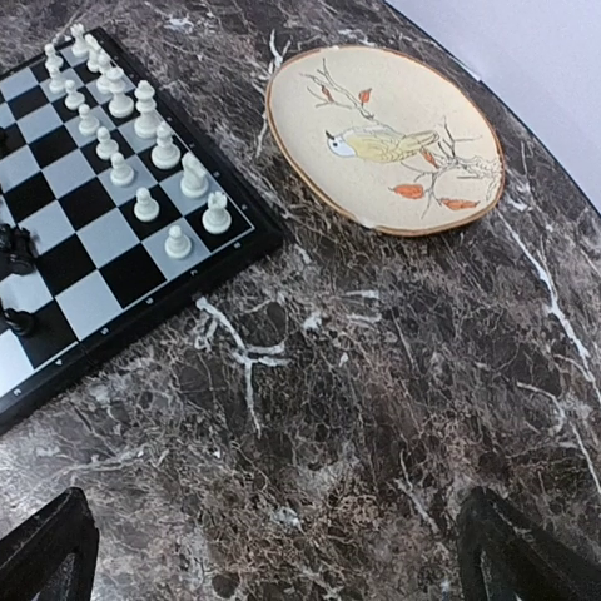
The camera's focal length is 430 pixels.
> lateral offset of the round beige plate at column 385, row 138 from the gripper fingers? Report lengths in centimeters. Number only. Positive means right.
+8.6
> How far is the round beige plate from me, looking through this camera? Report lengths in centimeters. Number only.
31.8
> In the photo, does the black pawn at column 20, row 322 appear to the left of the hand? Return a boolean.
True
